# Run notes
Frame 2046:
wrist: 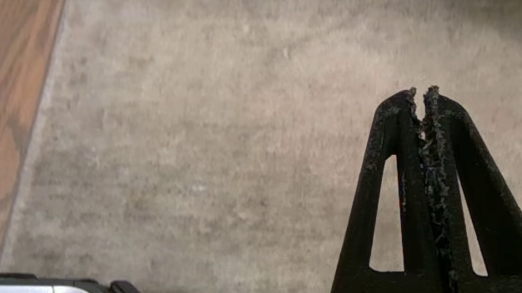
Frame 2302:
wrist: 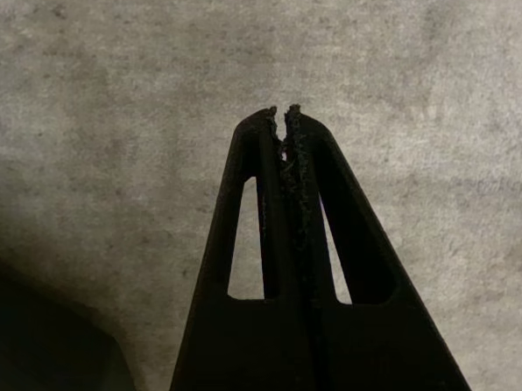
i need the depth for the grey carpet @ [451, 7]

42.8 centimeters

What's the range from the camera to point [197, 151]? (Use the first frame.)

71.3 centimeters

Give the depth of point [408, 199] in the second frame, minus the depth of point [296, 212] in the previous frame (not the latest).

-17.7 centimeters

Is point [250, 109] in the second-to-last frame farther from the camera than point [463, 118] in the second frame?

yes

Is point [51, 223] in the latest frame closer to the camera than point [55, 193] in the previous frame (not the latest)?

yes

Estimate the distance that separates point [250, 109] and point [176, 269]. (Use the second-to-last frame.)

21.3 centimeters

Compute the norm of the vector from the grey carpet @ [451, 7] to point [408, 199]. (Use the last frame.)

15.8 centimeters

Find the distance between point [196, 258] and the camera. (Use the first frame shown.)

67.4 centimeters

